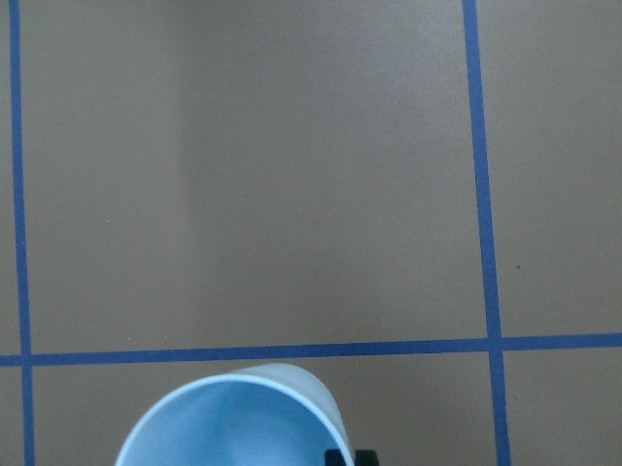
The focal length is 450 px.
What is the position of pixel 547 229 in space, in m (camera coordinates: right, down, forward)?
(0.177, -0.001, 0.336)

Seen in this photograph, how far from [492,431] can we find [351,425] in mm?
105

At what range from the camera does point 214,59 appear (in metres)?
0.38

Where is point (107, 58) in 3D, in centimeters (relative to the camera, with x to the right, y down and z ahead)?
(-18.0, -15.2, 39.4)

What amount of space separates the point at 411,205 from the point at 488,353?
126 millimetres

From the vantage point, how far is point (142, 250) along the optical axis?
0.38 meters

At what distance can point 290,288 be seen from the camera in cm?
36.2

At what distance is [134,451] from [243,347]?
0.19 metres

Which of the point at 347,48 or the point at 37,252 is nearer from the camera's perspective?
the point at 347,48

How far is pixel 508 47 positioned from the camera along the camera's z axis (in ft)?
1.14

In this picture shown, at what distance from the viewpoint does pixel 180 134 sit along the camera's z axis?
0.38 meters

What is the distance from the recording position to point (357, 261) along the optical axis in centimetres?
35.5

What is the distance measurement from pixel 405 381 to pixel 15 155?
0.39m

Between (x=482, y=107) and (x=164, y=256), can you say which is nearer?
(x=482, y=107)

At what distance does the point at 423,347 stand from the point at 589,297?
0.415 feet

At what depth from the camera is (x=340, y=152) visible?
361 mm

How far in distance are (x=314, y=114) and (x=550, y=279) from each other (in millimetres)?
222

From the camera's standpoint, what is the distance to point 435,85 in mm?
353

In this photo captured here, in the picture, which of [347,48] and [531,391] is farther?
[347,48]

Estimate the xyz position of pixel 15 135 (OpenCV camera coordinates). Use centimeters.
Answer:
(-26.8, -8.7, 40.4)

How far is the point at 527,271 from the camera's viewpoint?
1.105 ft
